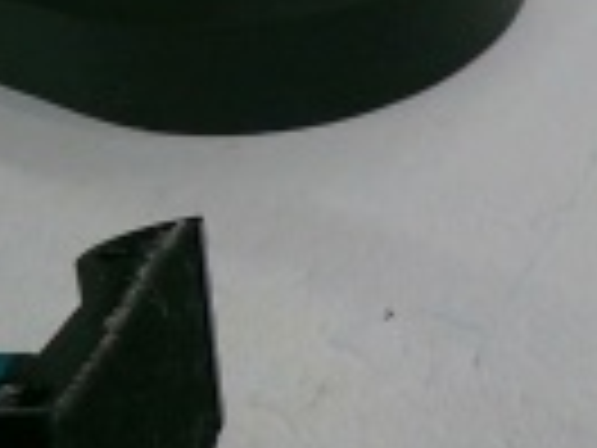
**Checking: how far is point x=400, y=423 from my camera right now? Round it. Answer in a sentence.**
The camera is separated from point x=400, y=423 by 0.17 meters.

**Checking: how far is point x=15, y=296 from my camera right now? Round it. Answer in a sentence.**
The camera is separated from point x=15, y=296 by 0.21 meters.

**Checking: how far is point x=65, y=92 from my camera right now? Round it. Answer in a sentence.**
The camera is separated from point x=65, y=92 by 0.26 meters.

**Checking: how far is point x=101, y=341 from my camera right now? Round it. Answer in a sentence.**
The camera is separated from point x=101, y=341 by 0.09 meters.

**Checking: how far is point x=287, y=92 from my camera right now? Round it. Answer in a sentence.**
The camera is separated from point x=287, y=92 by 0.24 meters.

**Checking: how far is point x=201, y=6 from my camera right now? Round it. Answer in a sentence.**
The camera is separated from point x=201, y=6 by 0.29 meters.

